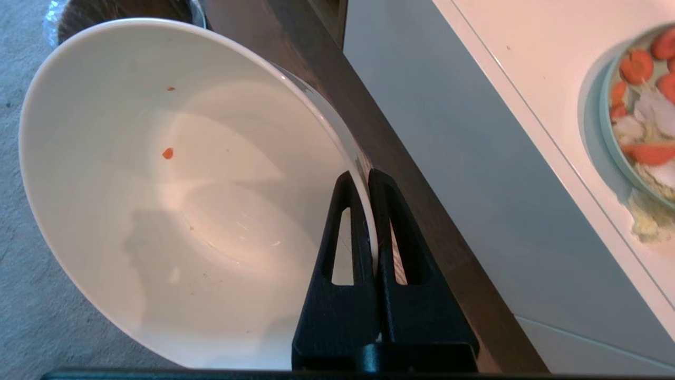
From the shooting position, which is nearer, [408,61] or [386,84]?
[408,61]

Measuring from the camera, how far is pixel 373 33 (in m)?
0.501

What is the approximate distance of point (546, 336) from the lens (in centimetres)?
51.8

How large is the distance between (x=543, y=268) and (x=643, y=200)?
147mm

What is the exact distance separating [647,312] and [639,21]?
0.292 metres

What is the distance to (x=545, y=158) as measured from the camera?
0.324m

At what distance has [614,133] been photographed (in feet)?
1.028

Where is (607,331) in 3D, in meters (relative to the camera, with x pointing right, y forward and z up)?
(0.297, 0.373, -0.152)

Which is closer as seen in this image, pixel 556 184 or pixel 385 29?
pixel 556 184

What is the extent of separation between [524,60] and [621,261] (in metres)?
0.210

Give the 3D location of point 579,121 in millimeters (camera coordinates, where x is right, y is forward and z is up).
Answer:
(237, 331, 70)

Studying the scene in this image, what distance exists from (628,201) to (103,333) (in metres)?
0.830

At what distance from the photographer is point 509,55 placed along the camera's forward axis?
341mm

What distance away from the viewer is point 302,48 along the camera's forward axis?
2.520ft

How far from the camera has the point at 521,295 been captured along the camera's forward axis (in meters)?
0.521

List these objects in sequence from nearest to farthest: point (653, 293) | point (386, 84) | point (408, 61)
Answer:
point (653, 293), point (408, 61), point (386, 84)

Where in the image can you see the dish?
(157,185)

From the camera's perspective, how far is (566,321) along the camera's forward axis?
43.9 centimetres
